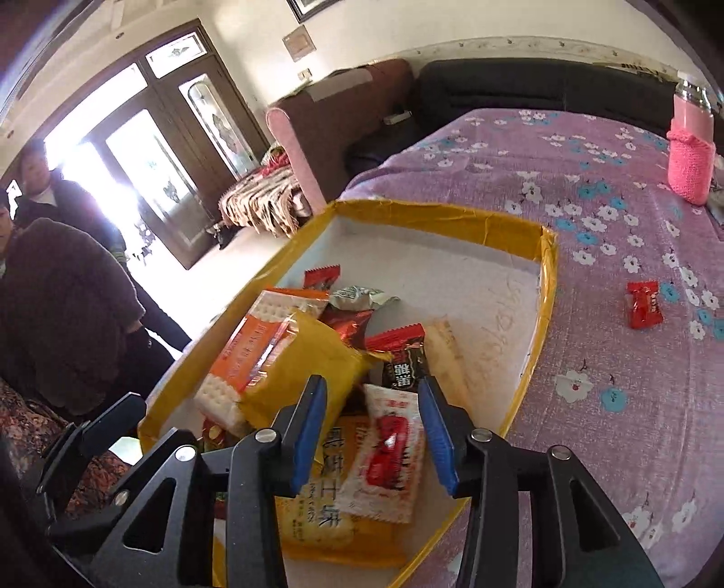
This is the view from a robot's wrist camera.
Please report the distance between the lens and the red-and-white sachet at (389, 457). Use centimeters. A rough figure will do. 12
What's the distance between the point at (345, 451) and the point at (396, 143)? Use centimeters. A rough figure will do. 137
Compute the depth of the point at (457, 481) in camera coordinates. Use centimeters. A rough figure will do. 6
